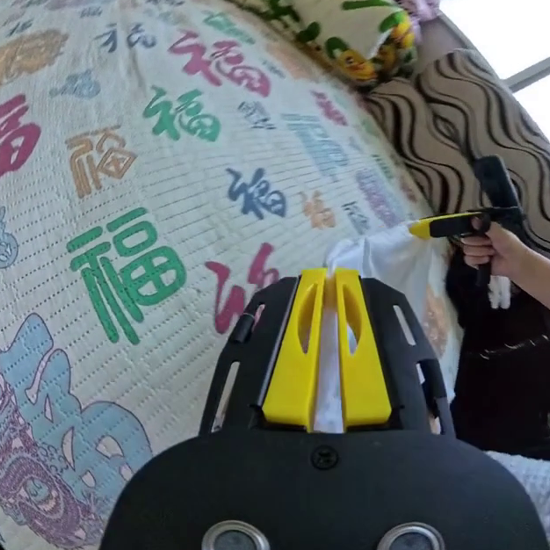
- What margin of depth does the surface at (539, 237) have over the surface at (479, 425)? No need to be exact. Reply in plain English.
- In this image, the surface at (539, 237) is behind the surface at (479, 425) by roughly 7 centimetres.
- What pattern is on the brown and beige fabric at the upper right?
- Dark wavy stripes
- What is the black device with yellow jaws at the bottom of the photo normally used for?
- Gripping and holding things
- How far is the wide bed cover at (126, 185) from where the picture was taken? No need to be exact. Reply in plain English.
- The estimated depth of the wide bed cover at (126, 185) from the camera is 21 centimetres.
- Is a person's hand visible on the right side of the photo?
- Yes, it is
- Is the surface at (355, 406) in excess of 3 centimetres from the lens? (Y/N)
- Y
